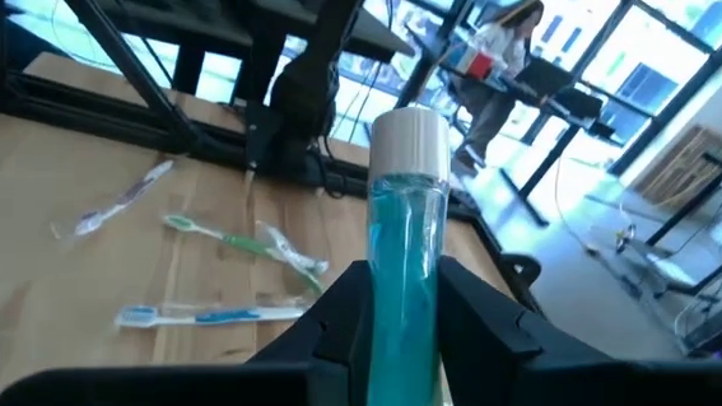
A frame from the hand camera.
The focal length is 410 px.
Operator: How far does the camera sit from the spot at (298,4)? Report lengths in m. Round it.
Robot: 0.91 metres
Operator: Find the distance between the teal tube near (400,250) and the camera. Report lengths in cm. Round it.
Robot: 9 centimetres
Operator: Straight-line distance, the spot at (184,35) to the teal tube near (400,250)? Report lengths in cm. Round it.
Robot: 84 centimetres
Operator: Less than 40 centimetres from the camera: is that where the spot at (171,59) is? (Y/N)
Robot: N
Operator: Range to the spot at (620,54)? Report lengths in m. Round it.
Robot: 4.27 metres
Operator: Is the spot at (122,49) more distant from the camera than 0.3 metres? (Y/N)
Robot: Y
